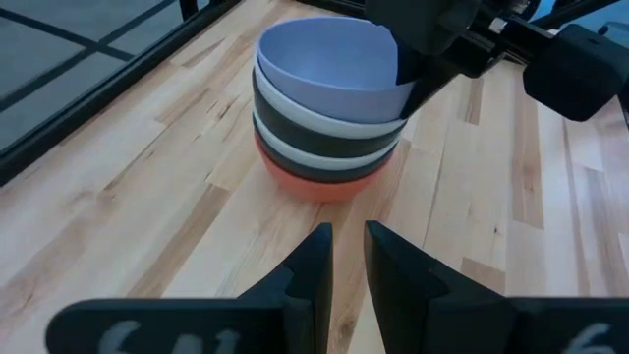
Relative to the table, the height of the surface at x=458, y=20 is 24.4 cm.
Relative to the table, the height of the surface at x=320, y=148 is 11.7 cm.
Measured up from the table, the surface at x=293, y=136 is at 12.2 cm.
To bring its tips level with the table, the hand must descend 21.2 cm.
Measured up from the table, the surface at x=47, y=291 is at 0.0 cm.
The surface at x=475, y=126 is 0.0 cm above the table.
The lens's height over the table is 31.0 cm.
